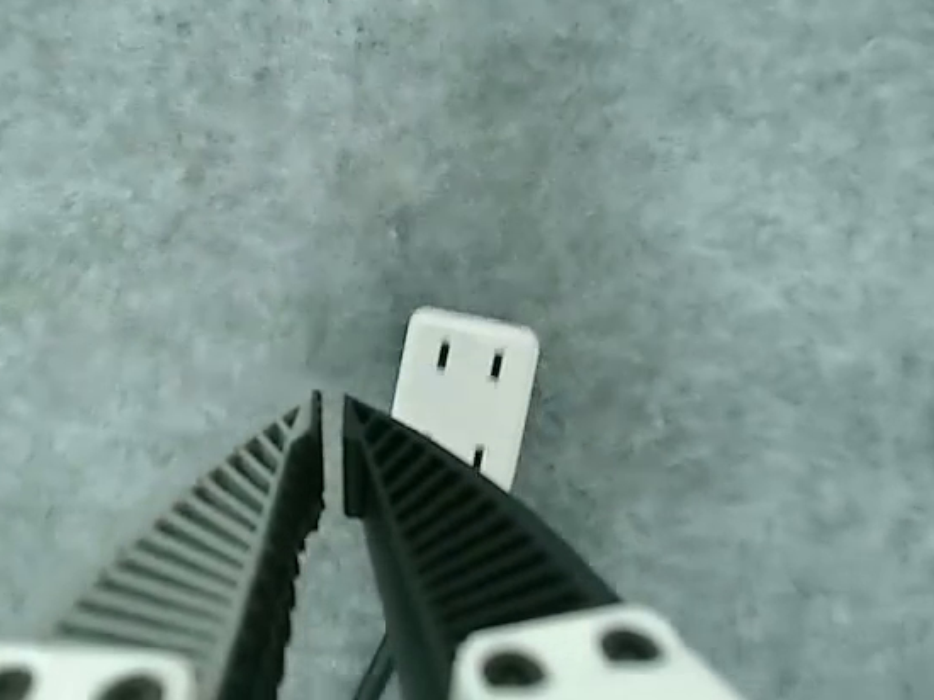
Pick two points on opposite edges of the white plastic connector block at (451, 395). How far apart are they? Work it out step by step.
True size ≈ 3.0 cm
Edges: (396, 384), (527, 410)
Size in the image = sqrt((527 - 396)^2 + (410 - 384)^2) = 134 px
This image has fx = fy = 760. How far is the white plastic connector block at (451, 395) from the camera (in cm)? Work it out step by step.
Distance from the camera = focal length * true size / size in the image = 760 * 3.0 / 134 = 17.0 cm
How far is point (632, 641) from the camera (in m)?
0.07
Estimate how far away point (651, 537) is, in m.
0.19
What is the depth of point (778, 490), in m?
0.19
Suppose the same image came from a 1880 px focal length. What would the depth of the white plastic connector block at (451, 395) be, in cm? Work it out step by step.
Distance from the camera = focal length * true size / size in the image = 1880 * 3.0 / 134 = 42.1 cm
